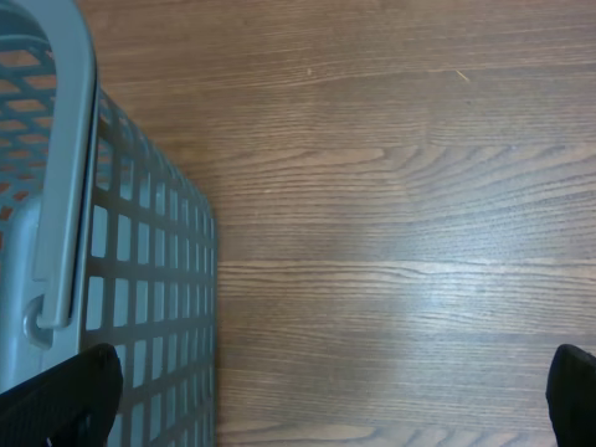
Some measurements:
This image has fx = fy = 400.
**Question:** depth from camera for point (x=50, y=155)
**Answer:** About 0.171 meters from the camera.

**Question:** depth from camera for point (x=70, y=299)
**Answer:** About 0.164 meters from the camera.

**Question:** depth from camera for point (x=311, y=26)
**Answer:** About 0.483 meters from the camera.

